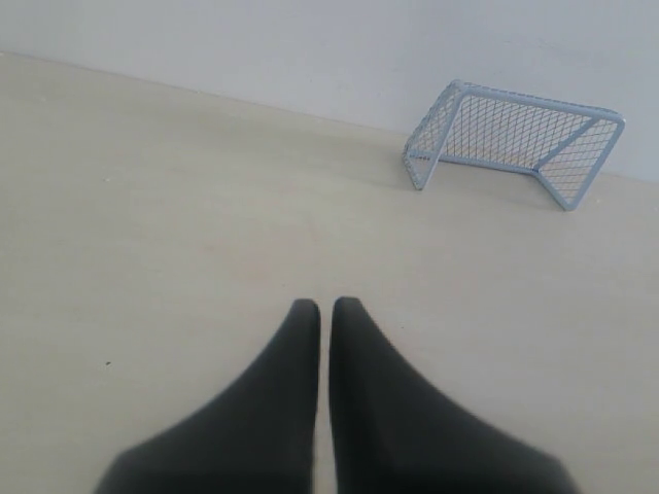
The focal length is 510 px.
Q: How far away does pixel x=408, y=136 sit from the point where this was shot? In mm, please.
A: It's 720mm away.
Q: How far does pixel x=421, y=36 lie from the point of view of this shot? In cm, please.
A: It's 64.2cm away.
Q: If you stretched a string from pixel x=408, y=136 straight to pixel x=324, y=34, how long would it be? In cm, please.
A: Around 18.3cm.
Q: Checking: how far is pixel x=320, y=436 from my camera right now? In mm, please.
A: About 302mm.
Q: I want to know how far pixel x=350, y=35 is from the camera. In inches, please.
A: It's 25.2in away.
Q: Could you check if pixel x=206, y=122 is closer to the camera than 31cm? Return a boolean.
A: False
